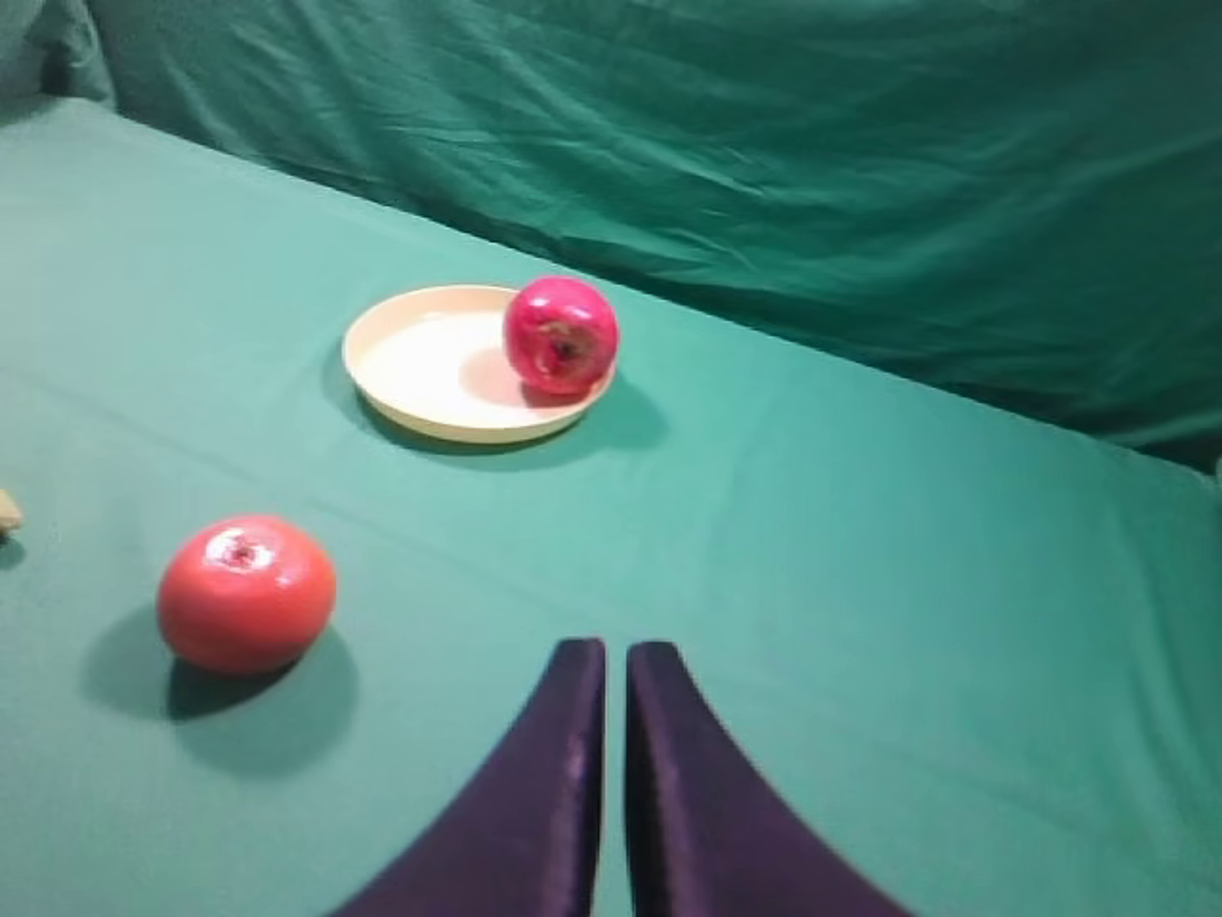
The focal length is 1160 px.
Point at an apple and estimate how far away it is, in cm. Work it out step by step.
Position in the image: (249, 587)
Endpoints: (157, 595), (335, 595)
Size in pixels = 335 - 157 = 178 px
True size ~ 7.3 cm
Depth = focal length * true size / size in pixels = 1160 * 7.3 / 178 = 47.6 cm
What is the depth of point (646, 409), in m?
0.752
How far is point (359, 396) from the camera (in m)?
0.714
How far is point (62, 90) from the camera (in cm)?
108.0
